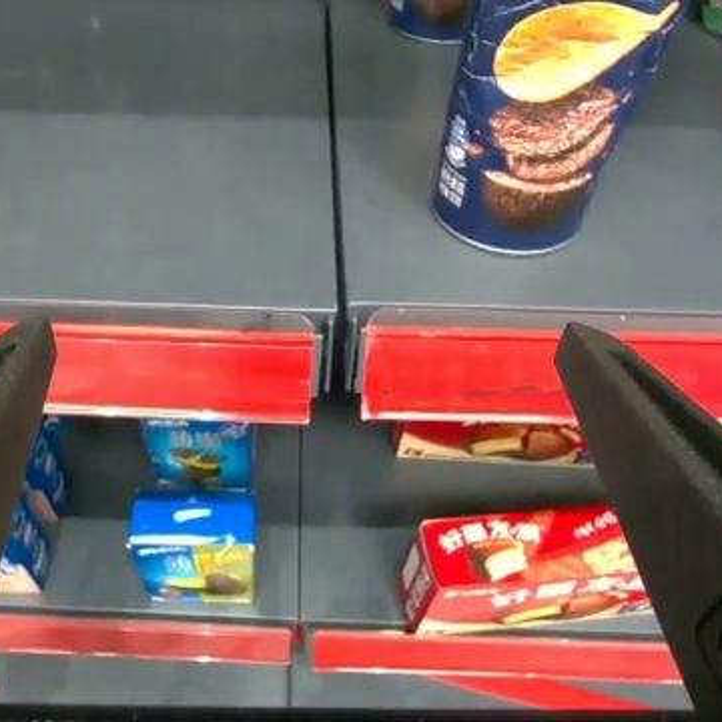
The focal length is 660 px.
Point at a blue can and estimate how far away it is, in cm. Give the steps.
Location: (550, 87)
Edges: (457, 69), (617, 140)
Span in the image = √((617 - 457)² + (140 - 69)²) = 175 px
Real span ≈ 6.0 cm
Depth = focal length · real span / span in the image = 660 · 6.0 / 175 = 22.6 cm
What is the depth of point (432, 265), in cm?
25.3
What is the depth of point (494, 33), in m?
0.201
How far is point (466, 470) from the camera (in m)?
0.582
